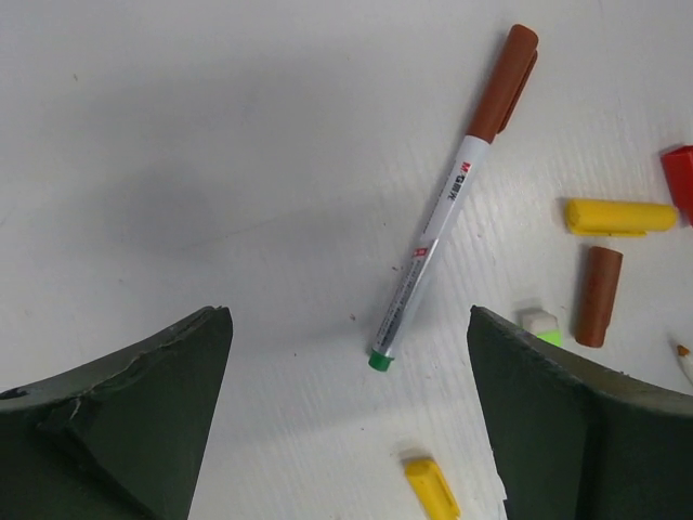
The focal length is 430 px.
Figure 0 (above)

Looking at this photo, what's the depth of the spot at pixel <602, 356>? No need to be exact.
In camera coordinates, the spot at pixel <602, 356> has a depth of 185mm.
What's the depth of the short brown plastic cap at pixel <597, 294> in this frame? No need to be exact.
From the lens, the short brown plastic cap at pixel <597, 294> is about 172mm away.
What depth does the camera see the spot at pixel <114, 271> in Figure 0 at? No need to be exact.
The spot at pixel <114, 271> in Figure 0 lies at roughly 171mm from the camera.
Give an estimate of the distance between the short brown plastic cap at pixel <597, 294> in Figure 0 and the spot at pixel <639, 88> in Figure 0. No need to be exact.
The distance separating the short brown plastic cap at pixel <597, 294> in Figure 0 and the spot at pixel <639, 88> in Figure 0 is roughly 83mm.
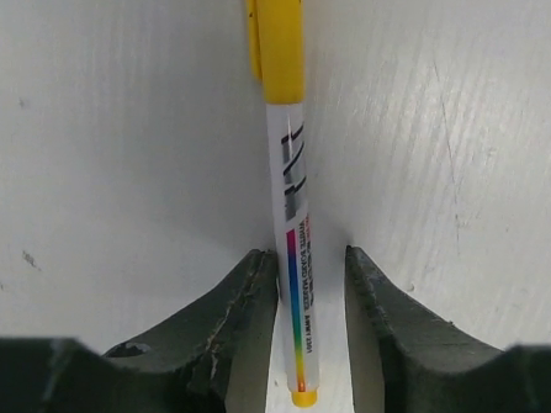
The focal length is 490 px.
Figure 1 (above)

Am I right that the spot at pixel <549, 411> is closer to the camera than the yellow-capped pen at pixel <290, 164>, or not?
Yes
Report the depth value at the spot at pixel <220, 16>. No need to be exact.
The spot at pixel <220, 16> has a depth from the camera of 128mm.
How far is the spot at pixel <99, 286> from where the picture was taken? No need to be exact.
The camera's distance to the spot at pixel <99, 286> comes out to 156mm.
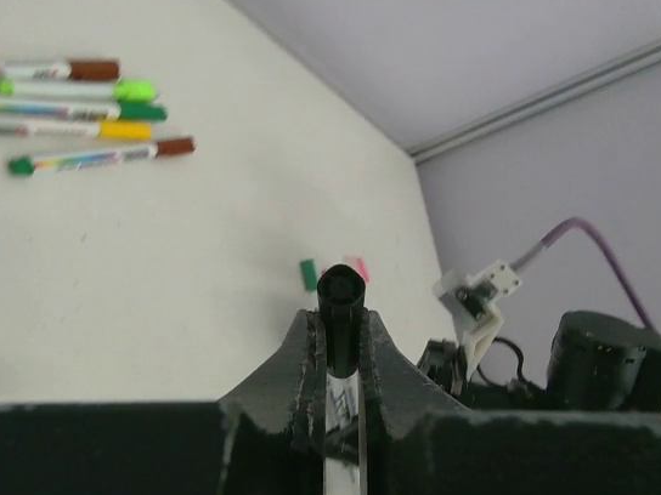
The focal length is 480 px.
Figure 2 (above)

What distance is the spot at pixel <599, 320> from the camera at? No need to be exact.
The range from the camera to the spot at pixel <599, 320> is 313mm.
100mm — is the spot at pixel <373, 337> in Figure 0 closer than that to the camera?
No
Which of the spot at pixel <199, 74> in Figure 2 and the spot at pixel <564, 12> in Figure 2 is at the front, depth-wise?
For the spot at pixel <199, 74> in Figure 2 versus the spot at pixel <564, 12> in Figure 2, closer to the camera is the spot at pixel <199, 74> in Figure 2.
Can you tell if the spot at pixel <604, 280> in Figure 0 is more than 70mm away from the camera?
Yes
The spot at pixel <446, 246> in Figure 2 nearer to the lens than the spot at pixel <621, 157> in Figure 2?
No
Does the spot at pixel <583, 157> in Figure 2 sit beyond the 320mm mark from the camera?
Yes
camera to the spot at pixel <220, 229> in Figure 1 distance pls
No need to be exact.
The spot at pixel <220, 229> in Figure 1 is at a depth of 149mm.
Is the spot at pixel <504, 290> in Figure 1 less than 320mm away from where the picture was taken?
Yes
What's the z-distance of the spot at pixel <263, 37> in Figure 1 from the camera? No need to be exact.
The range from the camera to the spot at pixel <263, 37> in Figure 1 is 126mm.
